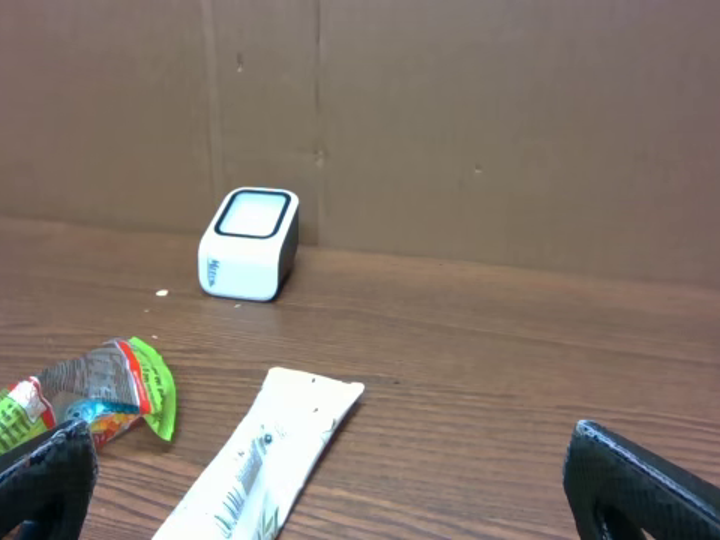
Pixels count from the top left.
Looking at pixel (447, 66) and pixel (236, 411), what sits nearer the lens is pixel (236, 411).
The scene depth at pixel (194, 75) is 598 millimeters.
Between pixel (408, 350) and pixel (236, 411), the distance is 166 millimeters.
Between pixel (17, 185) and pixel (533, 476), the more distant from the lens is pixel (17, 185).
